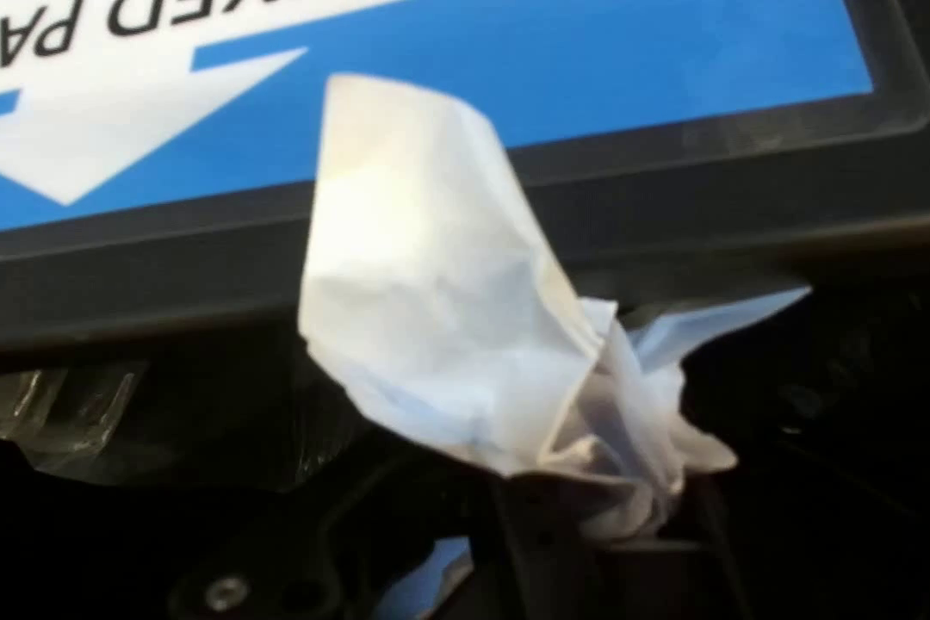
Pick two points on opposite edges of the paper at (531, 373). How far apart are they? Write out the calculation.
True size ≈ 8.3 cm
Opposite edges: (319, 161), (668, 510)
Size in pixels = √((668 - 319)² + (510 - 161)²) = 494 px
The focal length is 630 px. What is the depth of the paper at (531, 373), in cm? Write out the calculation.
Depth = focal length × true size / size in pixels = 630 × 8.3 / 494 = 10.6 cm
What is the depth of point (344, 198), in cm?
10.2
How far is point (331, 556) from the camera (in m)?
0.090
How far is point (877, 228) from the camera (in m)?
0.087
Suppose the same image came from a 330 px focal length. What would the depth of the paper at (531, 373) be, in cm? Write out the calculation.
Depth = focal length × true size / size in pixels = 330 × 8.3 / 494 = 5.5 cm
